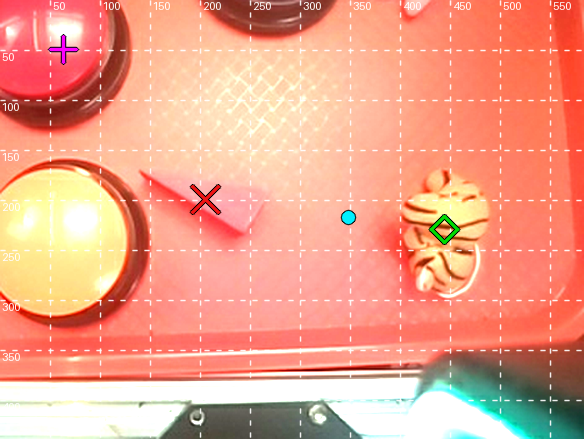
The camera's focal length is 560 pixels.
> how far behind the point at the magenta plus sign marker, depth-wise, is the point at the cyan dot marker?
1.8 in
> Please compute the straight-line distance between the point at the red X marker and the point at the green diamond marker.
4.5 in
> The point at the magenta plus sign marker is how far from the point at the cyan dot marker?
6.8 in
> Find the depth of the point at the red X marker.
10.8 in
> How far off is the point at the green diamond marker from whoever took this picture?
10.7 in
